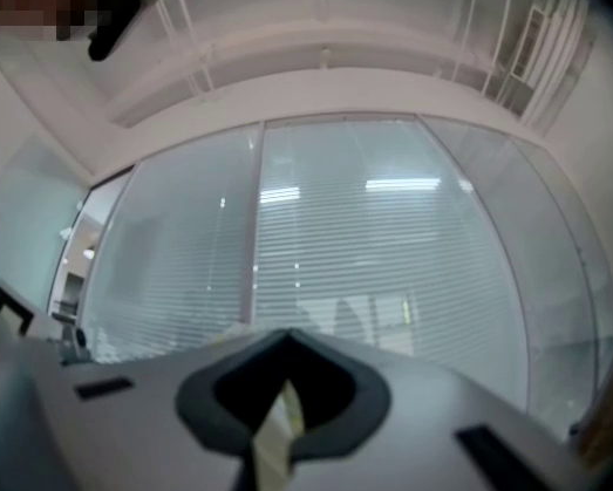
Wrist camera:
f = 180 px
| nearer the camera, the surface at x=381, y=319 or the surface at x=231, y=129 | surface at x=381, y=319 |
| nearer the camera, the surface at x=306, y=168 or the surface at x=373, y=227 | surface at x=373, y=227 |
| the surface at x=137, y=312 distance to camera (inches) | 20.6 |
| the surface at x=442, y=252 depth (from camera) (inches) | 22.5 |
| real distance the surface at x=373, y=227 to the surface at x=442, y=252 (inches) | 10.8 |
